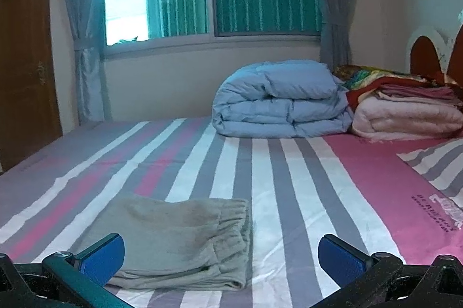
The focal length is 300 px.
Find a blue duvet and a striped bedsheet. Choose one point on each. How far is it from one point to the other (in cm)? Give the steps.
Blue duvet: pixel (291, 98), depth: about 108.5 cm
Striped bedsheet: pixel (351, 187), depth: about 68.3 cm
Difference in the image plane: about 31.7 cm
Depth difference = 108.5 - 68.3 = 40.2 cm
Total distance = sqrt(difference in the image plane^2 + depth difference^2) = sqrt(31.7^2 + 40.2^2) = 51.2 cm
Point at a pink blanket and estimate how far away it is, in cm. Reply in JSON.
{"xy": [379, 119], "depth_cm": 99.5}
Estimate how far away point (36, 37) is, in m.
1.783
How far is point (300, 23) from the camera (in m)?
1.823
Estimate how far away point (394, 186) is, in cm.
66.8
